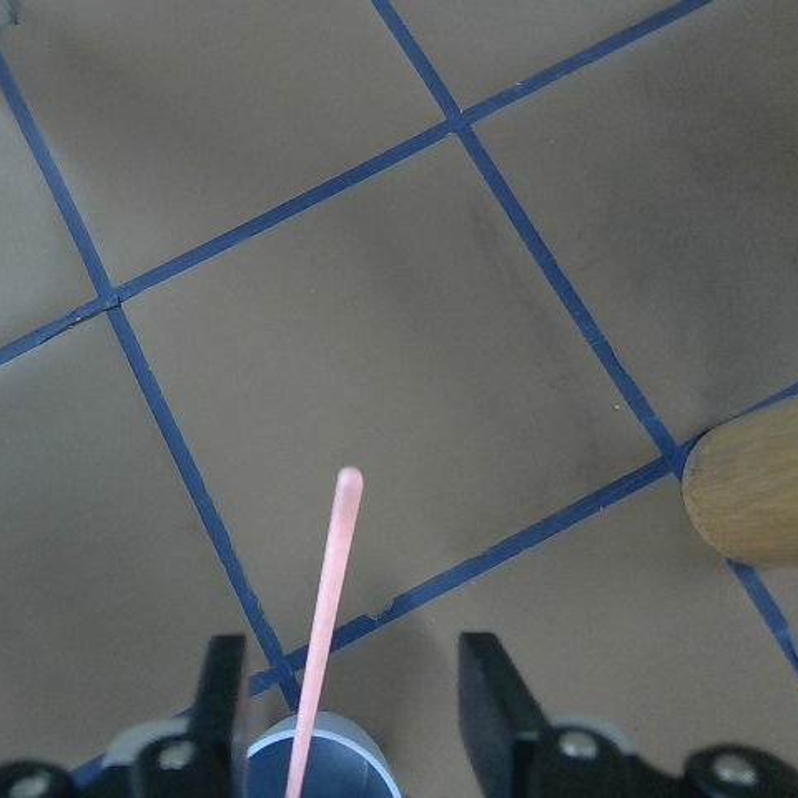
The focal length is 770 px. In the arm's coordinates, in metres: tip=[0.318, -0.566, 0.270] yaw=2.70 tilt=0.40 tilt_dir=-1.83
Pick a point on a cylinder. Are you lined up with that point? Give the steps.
Cylinder: pixel (753, 472)
Where the gripper would land: (361, 645)
Offset right in the image ≈ 0.181 m
Offset up in the image ≈ 0.071 m
Image right, in the arm's axes = (cos(yaw), sin(yaw)) = (cos(2.70), sin(2.70)) = (-0.904, 0.427)
Image up, in the arm's axes = (-sin(yaw), cos(yaw)) = (-0.427, -0.904)
Move = offset right * image right + offset up * image up = 0.181 * (-0.904, 0.427) + 0.071 * (-0.427, -0.904) = (-0.194, 0.013) m
New position = tip + move = (0.318, -0.566) + (-0.194, 0.013) = (0.124, -0.553) m
Distance to move = sqrt((-0.194)^2 + 0.013^2) = 0.194 m
Lined up (within 0.02 m)? 0.194 >= 0.02, so no
